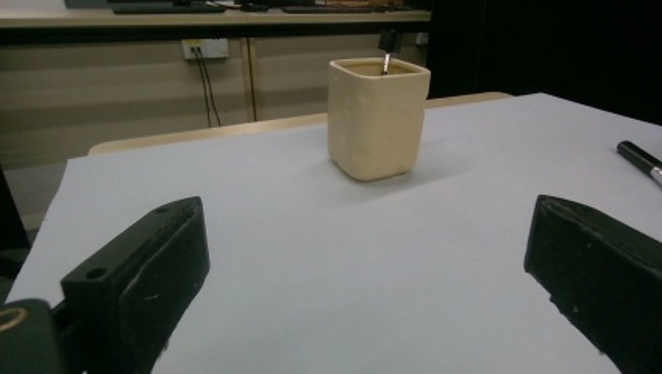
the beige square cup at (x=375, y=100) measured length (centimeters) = 13.5
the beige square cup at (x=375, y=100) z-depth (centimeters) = 30.2
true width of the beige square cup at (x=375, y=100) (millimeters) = 95
